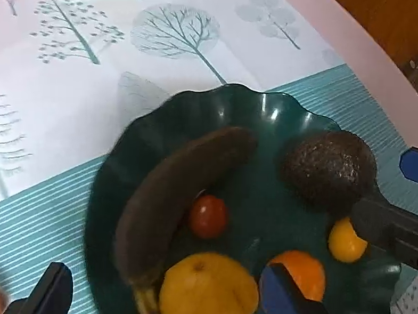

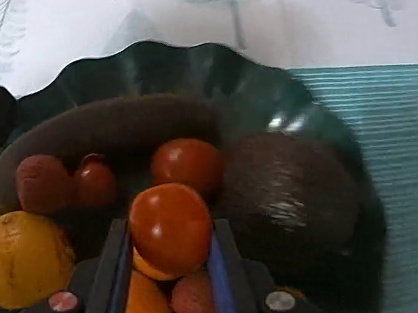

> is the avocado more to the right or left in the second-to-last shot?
Right
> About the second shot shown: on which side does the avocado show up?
Right
